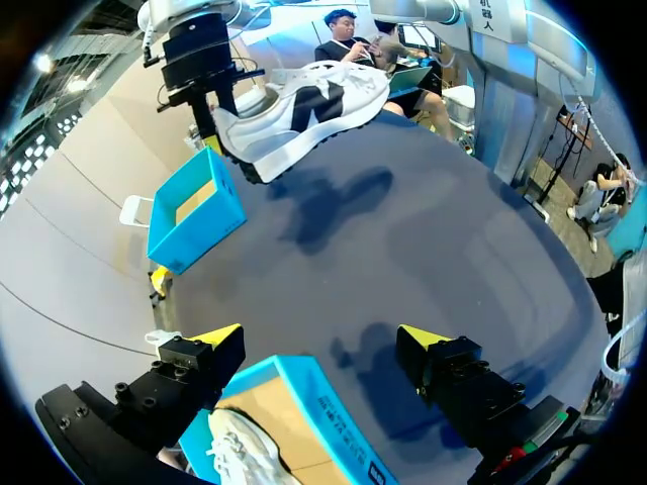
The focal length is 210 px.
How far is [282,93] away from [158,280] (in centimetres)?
207.6

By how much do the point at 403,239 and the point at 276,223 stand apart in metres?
0.318

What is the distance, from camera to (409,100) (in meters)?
1.122

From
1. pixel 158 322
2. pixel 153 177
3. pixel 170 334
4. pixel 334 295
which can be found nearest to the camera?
pixel 334 295

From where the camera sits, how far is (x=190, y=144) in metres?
1.463

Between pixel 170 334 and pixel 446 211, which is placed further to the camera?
pixel 170 334

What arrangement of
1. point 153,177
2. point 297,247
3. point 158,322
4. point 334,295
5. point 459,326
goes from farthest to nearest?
point 153,177 → point 158,322 → point 297,247 → point 334,295 → point 459,326

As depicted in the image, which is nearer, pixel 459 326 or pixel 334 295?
pixel 459 326

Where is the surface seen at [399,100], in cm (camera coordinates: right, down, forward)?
(51.6, -96.7, 109.7)

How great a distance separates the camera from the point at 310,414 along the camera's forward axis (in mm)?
204

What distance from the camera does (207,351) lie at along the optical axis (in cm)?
6.8

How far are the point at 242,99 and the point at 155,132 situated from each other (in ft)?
4.139

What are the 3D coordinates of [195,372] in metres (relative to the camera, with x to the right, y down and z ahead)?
(-0.045, 0.045, 0.057)

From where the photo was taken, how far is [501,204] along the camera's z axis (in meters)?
0.379

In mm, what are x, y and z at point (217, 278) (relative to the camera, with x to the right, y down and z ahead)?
(-278, 84, 524)

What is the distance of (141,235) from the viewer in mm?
1879

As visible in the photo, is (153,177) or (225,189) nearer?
(225,189)

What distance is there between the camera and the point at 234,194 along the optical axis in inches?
24.08

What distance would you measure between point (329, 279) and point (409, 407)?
302mm

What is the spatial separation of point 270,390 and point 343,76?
55.6 cm

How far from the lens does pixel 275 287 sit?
461 millimetres

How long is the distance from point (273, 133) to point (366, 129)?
1.727 ft

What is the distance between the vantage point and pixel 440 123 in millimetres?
1160
